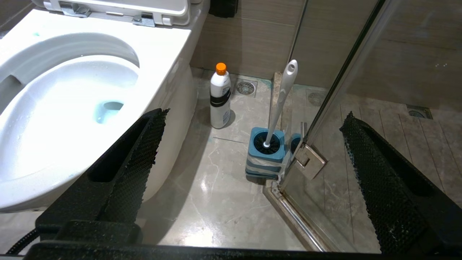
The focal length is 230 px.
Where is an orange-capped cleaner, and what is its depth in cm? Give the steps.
Location: (220, 97)
Endpoints: (209, 95), (230, 95)
Span in pixels = 230 - 209 = 21 px
Actual span: about 7.4 cm
Distance = focal length * actual span / span in pixels = 230 * 7.4 / 21 = 81.0 cm
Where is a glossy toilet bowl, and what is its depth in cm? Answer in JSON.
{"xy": [54, 108], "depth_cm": 55.6}
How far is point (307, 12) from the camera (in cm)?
76.1
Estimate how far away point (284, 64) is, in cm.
98.8
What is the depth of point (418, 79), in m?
0.265
